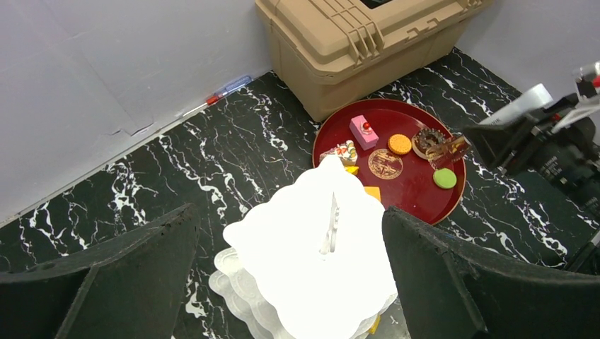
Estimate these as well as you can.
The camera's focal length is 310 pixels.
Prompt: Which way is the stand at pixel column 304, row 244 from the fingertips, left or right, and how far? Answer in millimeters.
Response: 12 mm right to line up with the stand at pixel column 304, row 244.

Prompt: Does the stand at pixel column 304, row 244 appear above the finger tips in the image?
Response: No.

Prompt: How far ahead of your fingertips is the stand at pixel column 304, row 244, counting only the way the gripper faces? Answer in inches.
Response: 2.2 in from the fingertips.

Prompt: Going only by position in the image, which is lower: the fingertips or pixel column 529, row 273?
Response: In the image, pixel column 529, row 273 appears lower than the fingertips.

